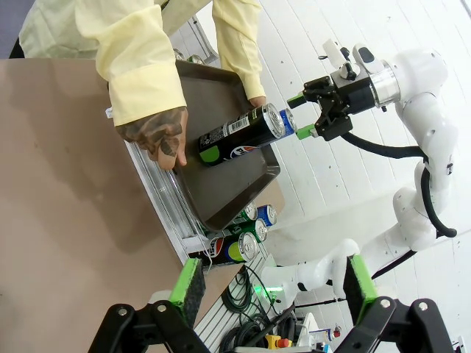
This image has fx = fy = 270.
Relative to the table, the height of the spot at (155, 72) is 20.7 cm.
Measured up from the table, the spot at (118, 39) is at 19.0 cm.
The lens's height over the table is 39.4 cm.
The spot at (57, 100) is 0.0 cm above the table.
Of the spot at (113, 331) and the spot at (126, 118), the spot at (113, 331) is higher.
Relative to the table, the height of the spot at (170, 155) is 17.0 cm.
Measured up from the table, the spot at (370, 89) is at 43.4 cm.
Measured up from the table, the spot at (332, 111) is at 35.1 cm.
